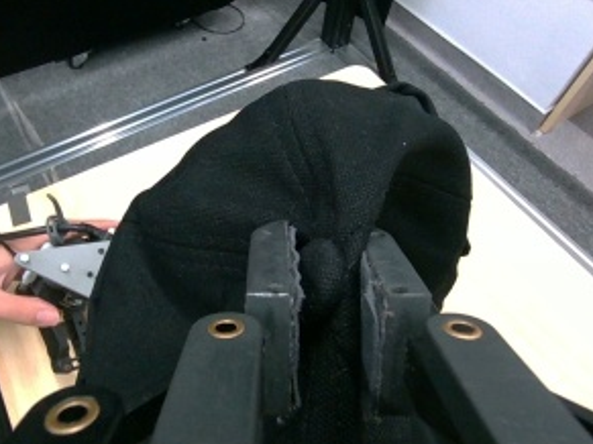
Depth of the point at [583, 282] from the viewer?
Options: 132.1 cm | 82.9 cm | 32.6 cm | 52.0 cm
52.0 cm

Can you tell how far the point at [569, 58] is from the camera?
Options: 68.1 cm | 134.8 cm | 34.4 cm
134.8 cm

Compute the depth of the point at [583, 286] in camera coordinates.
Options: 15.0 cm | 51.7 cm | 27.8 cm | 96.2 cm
51.7 cm

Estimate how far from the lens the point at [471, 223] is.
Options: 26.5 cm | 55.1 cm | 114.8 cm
55.1 cm

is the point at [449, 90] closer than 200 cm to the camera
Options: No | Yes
Yes

